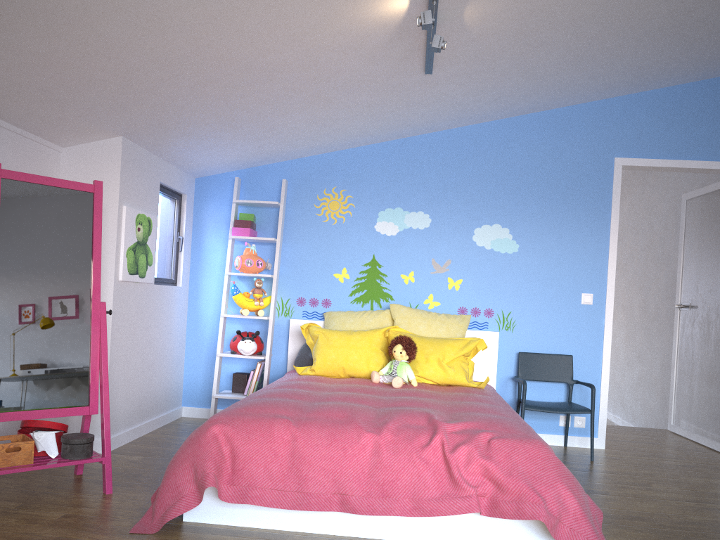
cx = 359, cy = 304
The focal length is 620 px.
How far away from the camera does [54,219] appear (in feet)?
9.57

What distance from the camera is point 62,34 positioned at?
2.39 meters

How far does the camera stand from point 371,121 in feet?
13.6

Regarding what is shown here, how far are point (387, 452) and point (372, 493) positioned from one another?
0.58ft

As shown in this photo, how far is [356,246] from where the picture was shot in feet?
15.4

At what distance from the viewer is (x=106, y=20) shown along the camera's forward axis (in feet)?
7.67

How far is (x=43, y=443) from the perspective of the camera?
283 cm

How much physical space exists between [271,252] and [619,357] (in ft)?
15.4

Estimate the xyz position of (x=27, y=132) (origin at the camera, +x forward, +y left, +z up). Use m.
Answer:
(3.30, 1.76, 0.91)

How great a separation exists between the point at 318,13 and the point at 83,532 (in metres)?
2.28

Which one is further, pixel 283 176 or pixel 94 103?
pixel 283 176

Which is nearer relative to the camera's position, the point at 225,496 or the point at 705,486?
the point at 225,496

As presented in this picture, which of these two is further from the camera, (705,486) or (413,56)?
(705,486)

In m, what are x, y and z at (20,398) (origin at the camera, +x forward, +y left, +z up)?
(2.78, 1.51, -0.42)

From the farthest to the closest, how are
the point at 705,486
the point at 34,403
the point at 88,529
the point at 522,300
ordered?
1. the point at 522,300
2. the point at 705,486
3. the point at 34,403
4. the point at 88,529

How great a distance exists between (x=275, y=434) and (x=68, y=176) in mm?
2124

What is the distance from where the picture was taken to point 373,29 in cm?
280

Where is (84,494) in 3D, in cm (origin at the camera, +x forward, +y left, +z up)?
(288, 128, -88)

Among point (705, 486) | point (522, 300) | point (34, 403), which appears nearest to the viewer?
point (34, 403)

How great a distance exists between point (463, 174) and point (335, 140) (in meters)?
0.98

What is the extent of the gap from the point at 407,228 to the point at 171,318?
186cm

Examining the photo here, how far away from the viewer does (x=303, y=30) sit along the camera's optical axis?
2.69 meters

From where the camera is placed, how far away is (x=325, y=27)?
2701 mm
